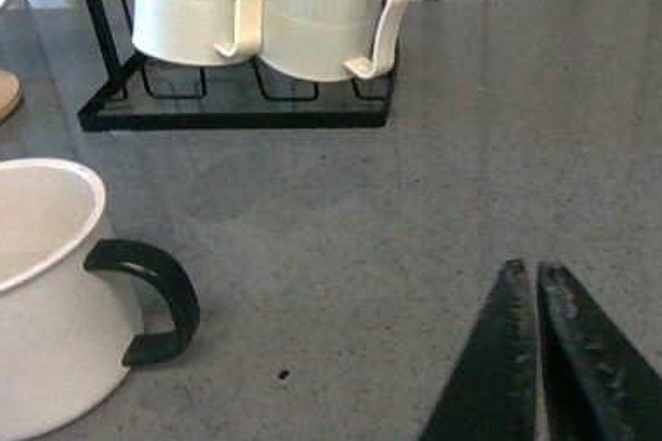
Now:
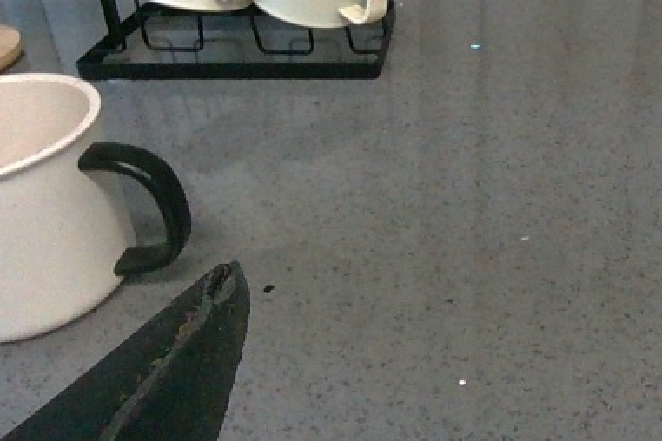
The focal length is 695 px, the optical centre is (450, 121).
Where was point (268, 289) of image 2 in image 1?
[283, 374]
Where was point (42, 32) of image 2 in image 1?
[41, 75]
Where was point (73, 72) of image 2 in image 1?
[75, 125]
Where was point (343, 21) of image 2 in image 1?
[349, 74]
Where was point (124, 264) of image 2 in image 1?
[133, 355]
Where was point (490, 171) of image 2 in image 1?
[502, 233]
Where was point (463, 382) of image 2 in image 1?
out of view
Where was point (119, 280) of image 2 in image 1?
[128, 369]
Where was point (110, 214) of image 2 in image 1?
[117, 309]
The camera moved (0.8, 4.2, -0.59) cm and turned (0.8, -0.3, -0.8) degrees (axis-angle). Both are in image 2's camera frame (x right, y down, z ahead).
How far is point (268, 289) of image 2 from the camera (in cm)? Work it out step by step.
Same point in image 1: (283, 374)
Lens distortion: small
Without the rotation = (283, 374) rotated by (-0.8, 0.3, 0.8) degrees = (282, 382)
Parallax in y = 382 - 289 = 93 px
Pixels from centre = 382 - 121 = 261 px
Depth = (focal length × move down - pixels from centre × move ahead) / parallax = (695 × 4.2 - 261 × (-0.59)) / 93 = (2919 - (-153.99)) / 93 = 3072.99 / 93 = 33.0 cm
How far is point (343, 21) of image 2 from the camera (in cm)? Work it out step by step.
Same point in image 1: (349, 74)
Lens distortion: small
Without the rotation = (349, 74) rotated by (-0.8, 0.3, 0.8) degrees = (353, 82)
Parallax in y = 82 - 21 = 61 px
Pixels from centre = 82 - 121 = -39 px
Depth = (focal length × move down - pixels from centre × move ahead) / parallax = (695 × 4.2 - (-39) × (-0.59)) / 61 = (2919 - 23.01) / 61 = 2895.99 / 61 = 47.5 cm
